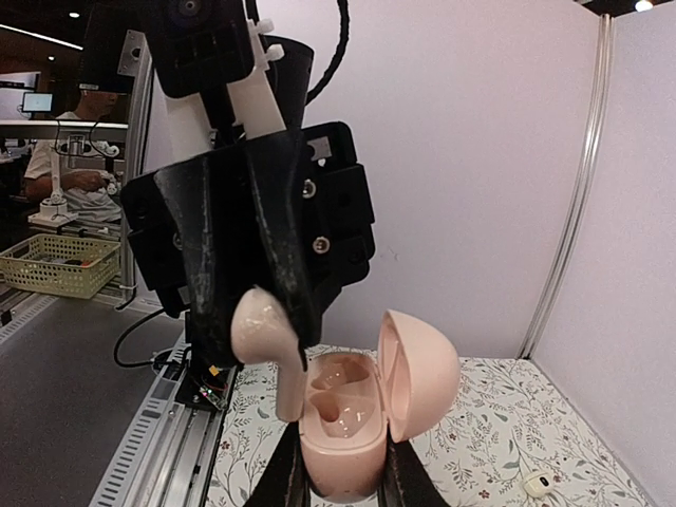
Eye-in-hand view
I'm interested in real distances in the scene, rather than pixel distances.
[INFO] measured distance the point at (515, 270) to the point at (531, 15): 25 in
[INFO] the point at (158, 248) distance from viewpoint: 5 in
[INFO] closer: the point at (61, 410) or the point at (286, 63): the point at (286, 63)
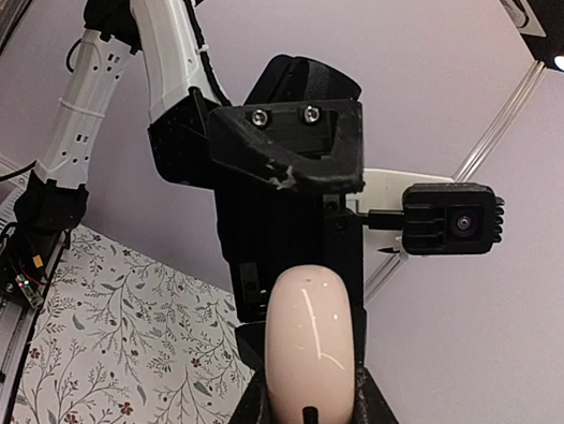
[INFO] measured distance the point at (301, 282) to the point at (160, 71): 11 in
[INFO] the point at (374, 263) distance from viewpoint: 37 in
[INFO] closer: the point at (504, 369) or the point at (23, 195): the point at (23, 195)
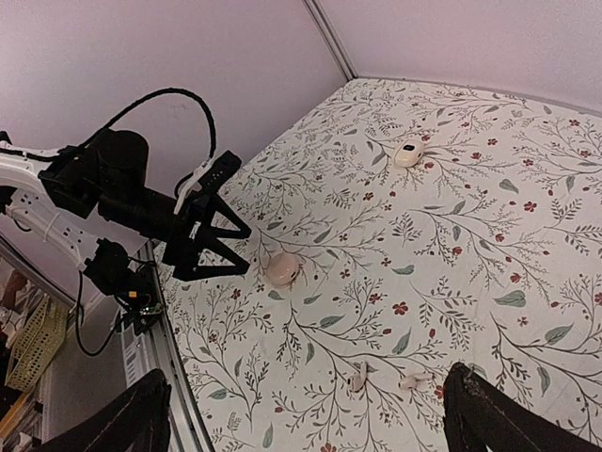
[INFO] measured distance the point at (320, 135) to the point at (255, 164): 7 in
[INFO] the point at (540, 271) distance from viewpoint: 10 in
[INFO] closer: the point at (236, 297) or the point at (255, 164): the point at (236, 297)
